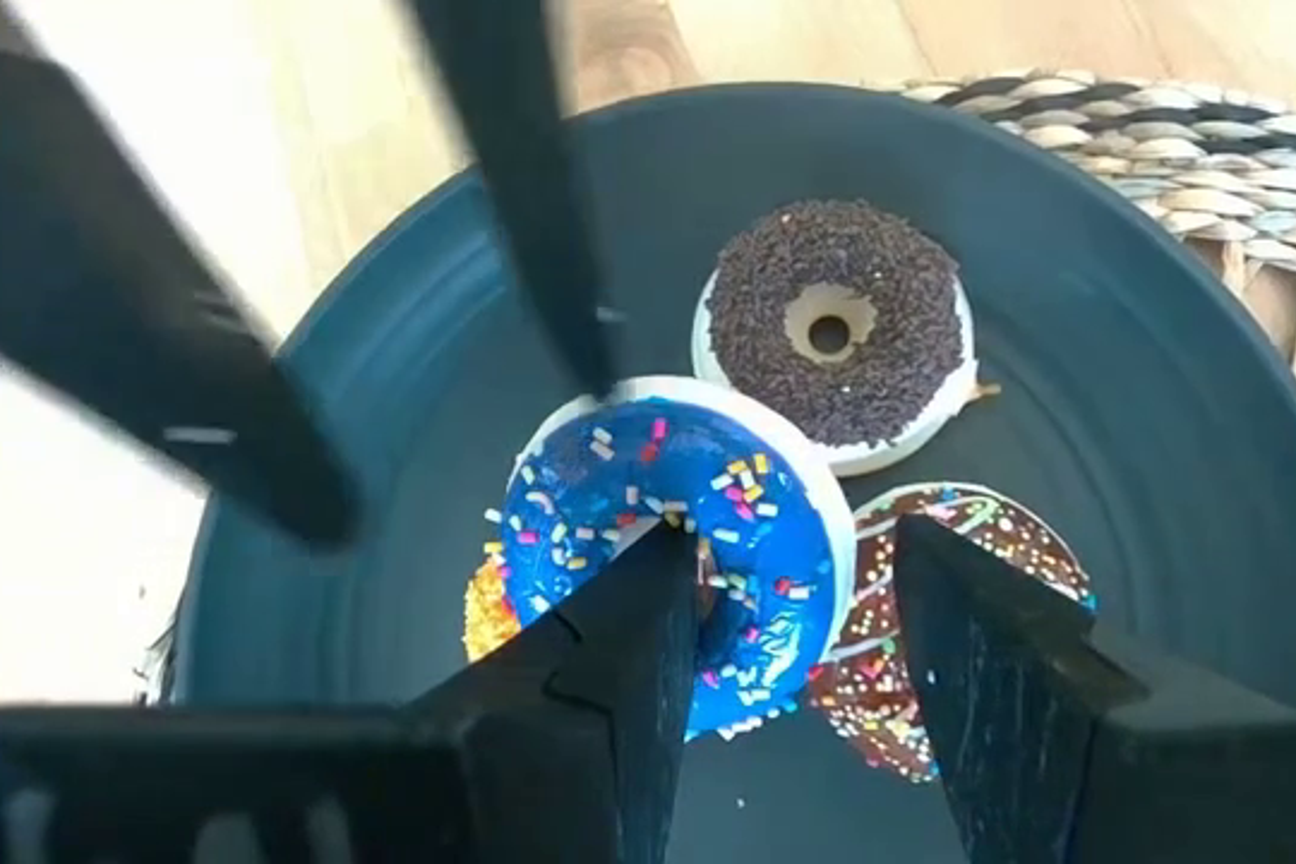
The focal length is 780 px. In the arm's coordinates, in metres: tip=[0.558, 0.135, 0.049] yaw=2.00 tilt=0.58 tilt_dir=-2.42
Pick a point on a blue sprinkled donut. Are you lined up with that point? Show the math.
Blue sprinkled donut: pixel (644, 459)
Spot straight below the gripper: (805, 560)
Gap right in the picture ≈ -0.017 m
Gap up in the picture ≈ 0.012 m
Picture right, in the arm's axes = (cos(yaw), sin(yaw)) = (cos(2.00), sin(2.00)) = (-0.416, 0.909)
Picture up, in the arm's axes = (-sin(yaw), cos(yaw)) = (-0.909, -0.416)
Move = gap right * picture right + gap up * picture up = -0.017 * (-0.416, 0.909) + 0.012 * (-0.909, -0.416) = (-0.004, -0.020) m
New position = tip + move = (0.558, 0.135) + (-0.004, -0.020) = (0.554, 0.115) m
Length of the move = sqrt((-0.004)^2 + (-0.020)^2) = 0.02040 m
Lined up (within 0.02 m)? 0.02040 >= 0.02, so no
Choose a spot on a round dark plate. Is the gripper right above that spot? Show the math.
Round dark plate: pixel (1150, 435)
Spot straight below the gripper: (805, 560)
Gap right in the picture ≈ 0.057 m
Gap up in the picture ≈ 0.022 m
Picture right, in the arm's axes = (cos(yaw), sin(yaw)) = (cos(2.00), sin(2.00)) = (-0.416, 0.909)
Picture up, in the arm's axes = (-sin(yaw), cos(yaw)) = (-0.909, -0.416)
Move = gap right * picture right + gap up * picture up = 0.057 * (-0.416, 0.909) + 0.022 * (-0.909, -0.416) = (-0.044, 0.043) m
New position = tip + move = (0.558, 0.135) + (-0.044, 0.043) = (0.514, 0.178) m
Length of the move = sqrt((-0.044)^2 + 0.043^2) = 0.062 m
Lined up (within 0.02 m)? 0.062 >= 0.02, so no
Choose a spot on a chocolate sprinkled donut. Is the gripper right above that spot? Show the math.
Chocolate sprinkled donut: pixel (862, 687)
Spot straight below the gripper: (805, 560)
Gap right in the picture ≈ 0.008 m
Gap up in the picture ≈ -0.019 m
Picture right, in the arm's axes = (cos(yaw), sin(yaw)) = (cos(2.00), sin(2.00)) = (-0.416, 0.909)
Picture up, in the arm's axes = (-sin(yaw), cos(yaw)) = (-0.909, -0.416)
Move = gap right * picture right + gap up * picture up = 0.008 * (-0.416, 0.909) + (-0.019) * (-0.909, -0.416) = (0.014, 0.015) m
New position = tip + move = (0.558, 0.135) + (0.014, 0.015) = (0.572, 0.150) m
Length of the move = sqrt(0.014^2 + 0.015^2) = 0.021 m
Lined up (within 0.02 m)? 0.021 >= 0.02, so no
